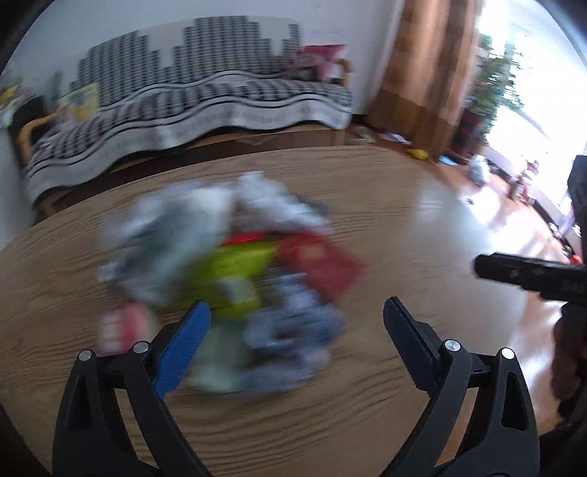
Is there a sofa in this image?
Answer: Yep.
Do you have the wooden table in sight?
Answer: Yep.
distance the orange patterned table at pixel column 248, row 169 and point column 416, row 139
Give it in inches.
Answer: Not found.
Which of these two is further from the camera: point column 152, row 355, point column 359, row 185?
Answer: Point column 359, row 185.
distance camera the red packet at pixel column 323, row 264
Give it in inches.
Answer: Approx. 9.0 in.
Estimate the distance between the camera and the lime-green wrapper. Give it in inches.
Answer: Approx. 7.3 in.
